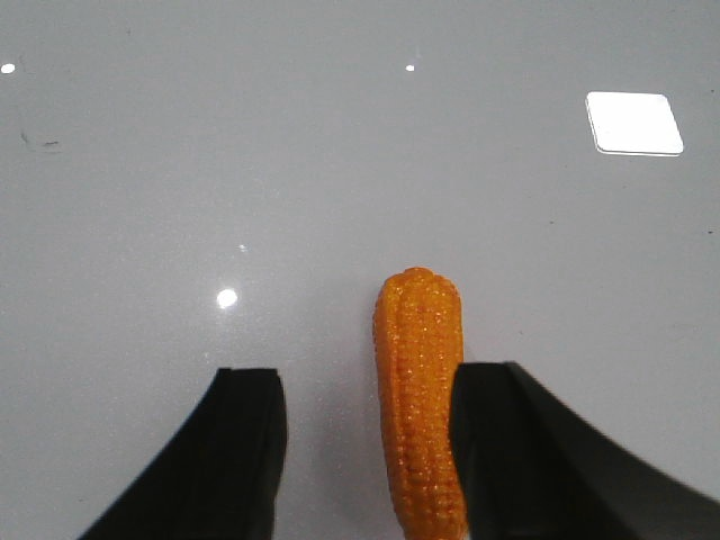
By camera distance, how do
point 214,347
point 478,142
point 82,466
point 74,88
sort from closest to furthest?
point 82,466 < point 214,347 < point 478,142 < point 74,88

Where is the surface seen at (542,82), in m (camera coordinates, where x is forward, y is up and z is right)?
(0.435, 0.136, 0.146)

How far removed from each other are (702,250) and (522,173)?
0.391ft

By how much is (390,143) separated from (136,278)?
19.4 centimetres

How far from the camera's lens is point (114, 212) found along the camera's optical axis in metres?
0.36

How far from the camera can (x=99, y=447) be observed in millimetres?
279

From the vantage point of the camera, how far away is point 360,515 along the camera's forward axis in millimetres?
263

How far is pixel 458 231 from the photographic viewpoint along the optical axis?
35.5 centimetres

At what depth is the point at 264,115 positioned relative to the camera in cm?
41.3

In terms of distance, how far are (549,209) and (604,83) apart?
142 mm

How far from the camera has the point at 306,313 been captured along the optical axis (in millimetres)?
322

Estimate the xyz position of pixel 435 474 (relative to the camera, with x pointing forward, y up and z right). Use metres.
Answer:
(0.235, -0.092, 0.034)

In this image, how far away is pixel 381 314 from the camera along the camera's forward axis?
0.919 feet

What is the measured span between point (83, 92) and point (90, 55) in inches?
1.79

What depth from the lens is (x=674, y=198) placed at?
1.216ft

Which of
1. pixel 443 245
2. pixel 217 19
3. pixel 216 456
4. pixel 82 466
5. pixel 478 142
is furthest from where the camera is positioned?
pixel 217 19

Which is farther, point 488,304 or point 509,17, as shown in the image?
point 509,17

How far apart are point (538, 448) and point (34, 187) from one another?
381 millimetres

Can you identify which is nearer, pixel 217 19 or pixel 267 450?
pixel 267 450

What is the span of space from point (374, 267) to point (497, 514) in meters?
0.26

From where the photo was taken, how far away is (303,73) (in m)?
0.44

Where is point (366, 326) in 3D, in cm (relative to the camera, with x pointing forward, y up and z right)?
(31.7, -4.0, 0.6)
